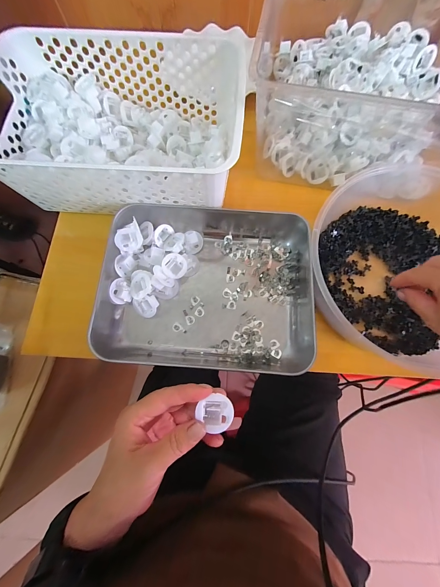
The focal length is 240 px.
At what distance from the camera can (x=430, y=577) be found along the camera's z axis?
61.4 centimetres

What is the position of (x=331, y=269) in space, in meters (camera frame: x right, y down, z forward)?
(0.151, -0.032, 0.323)

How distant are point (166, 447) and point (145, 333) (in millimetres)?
149

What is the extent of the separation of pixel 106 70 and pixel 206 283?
0.33m

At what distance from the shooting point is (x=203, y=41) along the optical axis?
0.29m

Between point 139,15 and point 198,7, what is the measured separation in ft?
0.50

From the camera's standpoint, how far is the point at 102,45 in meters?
0.30

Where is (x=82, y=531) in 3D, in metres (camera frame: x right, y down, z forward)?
(-0.107, 0.184, 0.183)

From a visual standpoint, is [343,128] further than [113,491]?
Yes

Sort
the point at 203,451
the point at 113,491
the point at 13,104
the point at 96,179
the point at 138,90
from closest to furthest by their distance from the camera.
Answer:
1. the point at 113,491
2. the point at 96,179
3. the point at 13,104
4. the point at 138,90
5. the point at 203,451

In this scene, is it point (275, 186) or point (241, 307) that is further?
point (275, 186)

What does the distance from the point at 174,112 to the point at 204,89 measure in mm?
54

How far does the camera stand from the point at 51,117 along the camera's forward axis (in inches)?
12.39

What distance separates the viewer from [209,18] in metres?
0.55

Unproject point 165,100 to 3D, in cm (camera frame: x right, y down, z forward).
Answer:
(-8.3, -29.3, 35.9)

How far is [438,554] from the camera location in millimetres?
629

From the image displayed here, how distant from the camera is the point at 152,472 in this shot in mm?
187

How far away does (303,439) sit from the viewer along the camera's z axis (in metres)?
0.37

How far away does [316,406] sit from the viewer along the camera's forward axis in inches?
16.02

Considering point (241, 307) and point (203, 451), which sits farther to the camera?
point (203, 451)

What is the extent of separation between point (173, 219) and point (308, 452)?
15.97 inches

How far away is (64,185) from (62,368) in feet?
0.90

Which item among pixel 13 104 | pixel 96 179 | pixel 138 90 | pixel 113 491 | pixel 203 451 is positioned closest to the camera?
pixel 113 491
